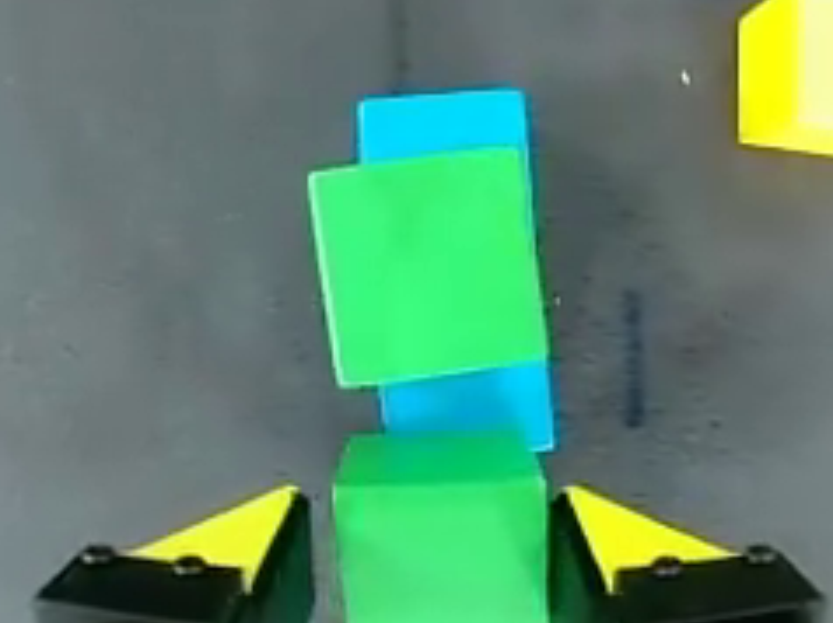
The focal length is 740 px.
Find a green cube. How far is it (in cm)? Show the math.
Pixel: (428, 274)
Opposite edges: (415, 160), (443, 372)
Size in pixels = sqrt((443 - 415)^2 + (372 - 160)^2) = 214 px
Physical size ≈ 2.9 cm
Depth = focal length * physical size / size in pixels = 740 * 2.9 / 214 = 10.0 cm
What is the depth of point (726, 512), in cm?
16.0
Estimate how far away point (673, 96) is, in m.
0.161
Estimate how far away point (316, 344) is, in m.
0.157
